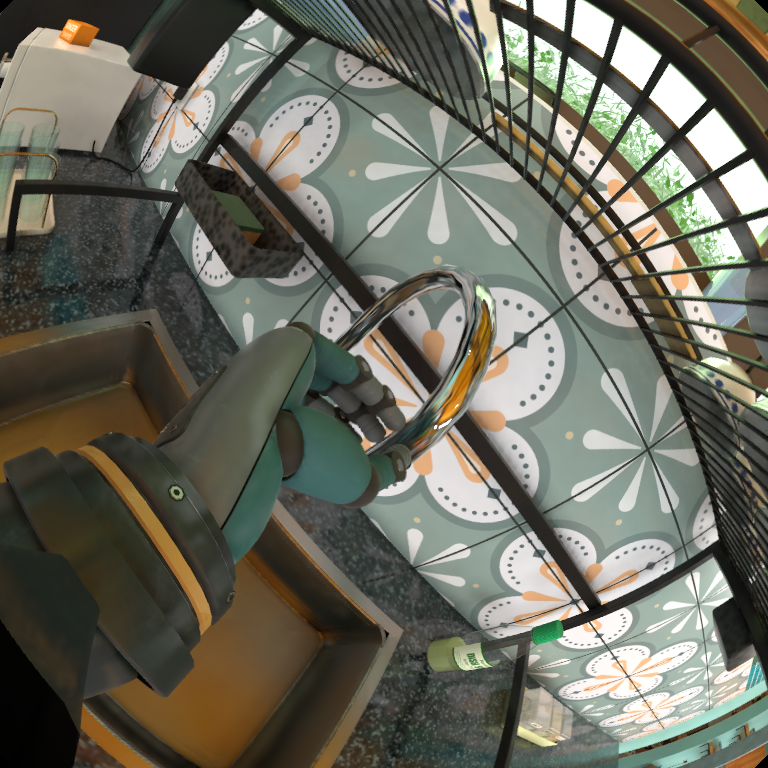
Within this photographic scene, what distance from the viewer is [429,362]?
417 millimetres

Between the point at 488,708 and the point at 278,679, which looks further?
the point at 488,708

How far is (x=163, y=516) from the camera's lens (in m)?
0.051

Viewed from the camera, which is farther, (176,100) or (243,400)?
(176,100)

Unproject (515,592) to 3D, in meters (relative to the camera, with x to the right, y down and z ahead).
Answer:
(0.254, 0.402, 0.494)

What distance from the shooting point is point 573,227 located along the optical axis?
287 mm

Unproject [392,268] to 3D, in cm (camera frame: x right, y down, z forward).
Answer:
(1.2, -16.3, 43.4)

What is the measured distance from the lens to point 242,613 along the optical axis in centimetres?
41.9

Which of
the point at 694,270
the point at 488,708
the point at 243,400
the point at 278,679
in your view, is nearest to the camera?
the point at 243,400

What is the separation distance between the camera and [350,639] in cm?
44.2

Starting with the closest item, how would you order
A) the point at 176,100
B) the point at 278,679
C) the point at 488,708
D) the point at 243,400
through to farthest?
the point at 243,400
the point at 278,679
the point at 488,708
the point at 176,100

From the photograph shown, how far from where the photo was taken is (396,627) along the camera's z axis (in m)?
0.434

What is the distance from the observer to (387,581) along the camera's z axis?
495mm

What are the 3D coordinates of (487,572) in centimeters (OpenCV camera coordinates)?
(19.2, 34.9, 50.4)

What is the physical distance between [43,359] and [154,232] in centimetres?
41.6

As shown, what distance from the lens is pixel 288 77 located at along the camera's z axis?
0.395m

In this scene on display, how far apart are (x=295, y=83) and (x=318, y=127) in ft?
0.467

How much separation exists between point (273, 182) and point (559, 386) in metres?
0.527

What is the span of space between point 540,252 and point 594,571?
542 millimetres

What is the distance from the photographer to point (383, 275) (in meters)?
0.441

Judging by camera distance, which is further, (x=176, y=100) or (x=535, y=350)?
(x=176, y=100)

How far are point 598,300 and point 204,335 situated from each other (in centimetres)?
63.6

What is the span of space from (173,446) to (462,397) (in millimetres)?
151
